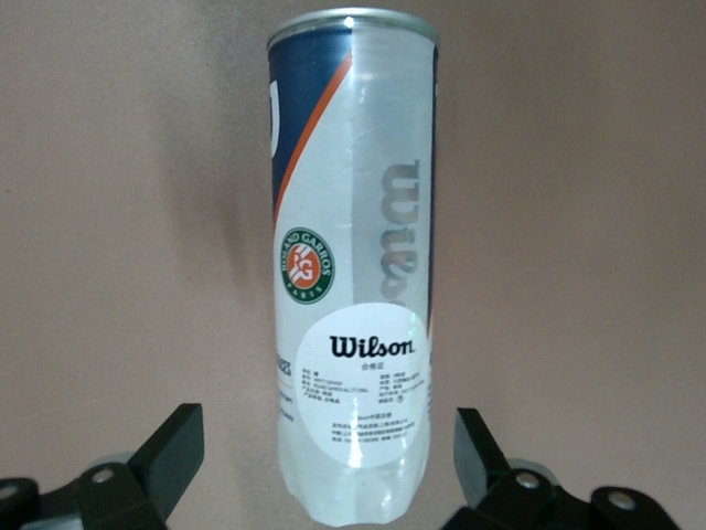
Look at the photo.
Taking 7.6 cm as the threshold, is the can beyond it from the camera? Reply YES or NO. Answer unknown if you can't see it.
YES
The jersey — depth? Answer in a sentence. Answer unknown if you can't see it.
unknown
